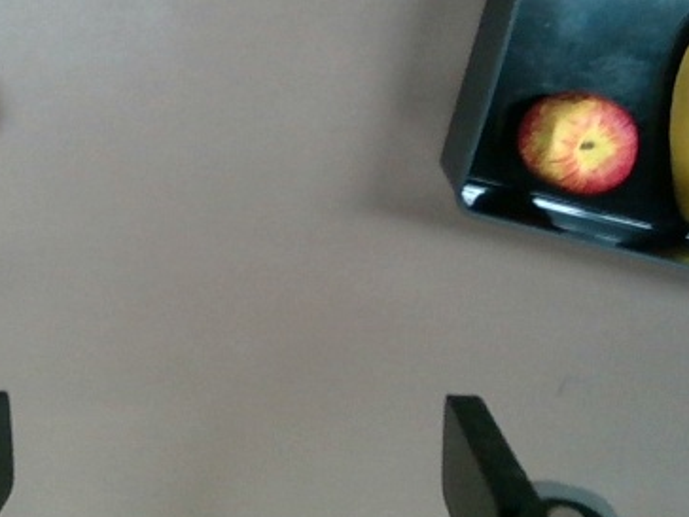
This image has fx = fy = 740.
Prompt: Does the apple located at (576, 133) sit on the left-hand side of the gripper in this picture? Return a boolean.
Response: False

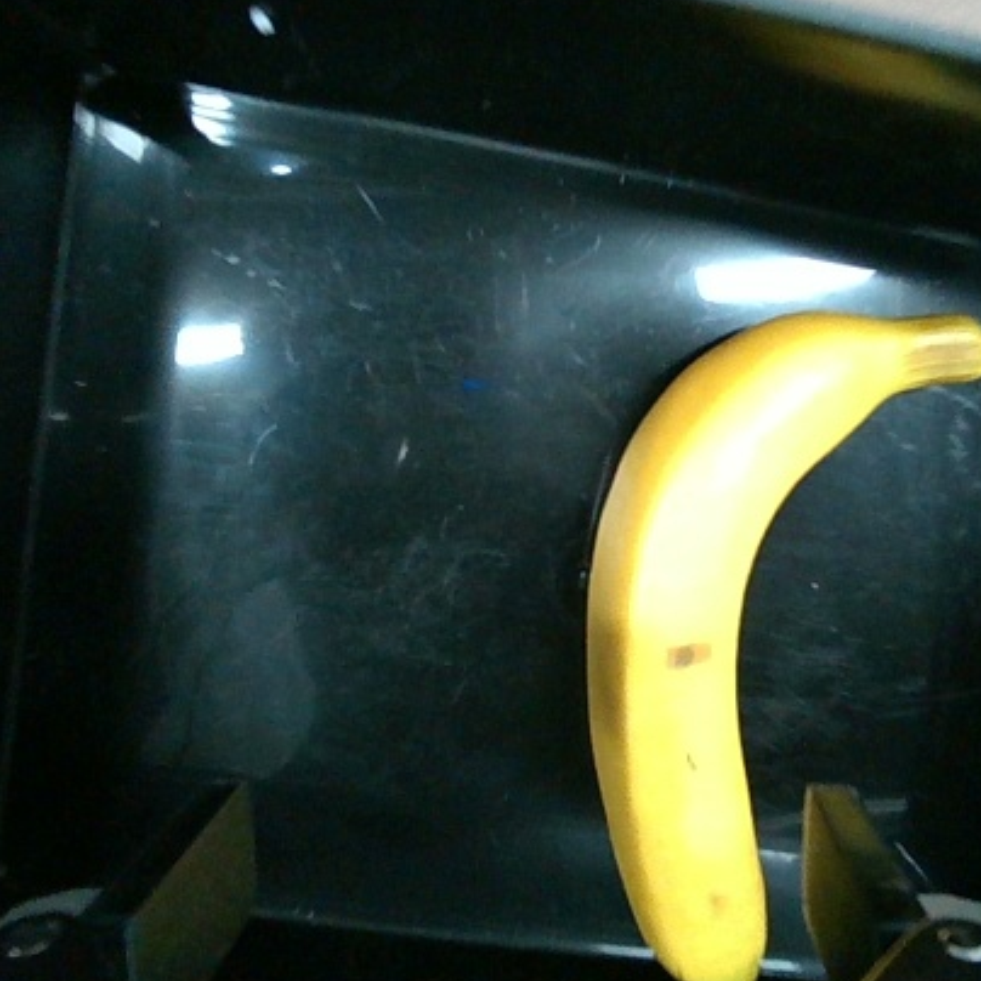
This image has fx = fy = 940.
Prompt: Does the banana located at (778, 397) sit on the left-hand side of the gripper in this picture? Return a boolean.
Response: False

